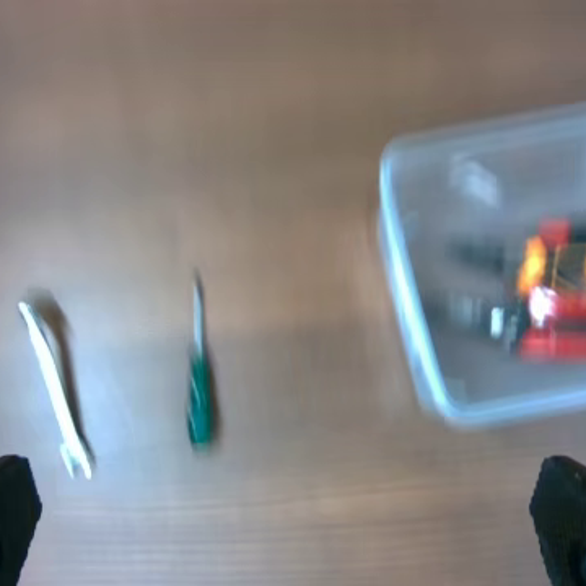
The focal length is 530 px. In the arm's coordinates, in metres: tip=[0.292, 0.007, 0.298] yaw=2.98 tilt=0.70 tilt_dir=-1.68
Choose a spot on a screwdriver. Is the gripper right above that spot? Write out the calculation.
Screwdriver: pixel (202, 401)
Where the gripper would land: (302, 439)
Offset right in the picture ~ -0.075 m
Offset up in the picture ~ 0.027 m
Picture right, in the arm's axes = (cos(yaw), sin(yaw)) = (cos(2.98), sin(2.98)) = (-0.987, 0.161)
Picture up, in the arm's axes = (-sin(yaw), cos(yaw)) = (-0.161, -0.987)
Move = offset right * picture right + offset up * picture up = -0.075 * (-0.987, 0.161) + 0.027 * (-0.161, -0.987) = (0.070, -0.039) m
New position = tip + move = (0.292, 0.007) + (0.070, -0.039) = (0.362, -0.032) m
Distance to move = sqrt(0.070**2 + (-0.039)**2) = 0.080 m
Lined up (within 0.02 m)? 0.080 >= 0.02, so no
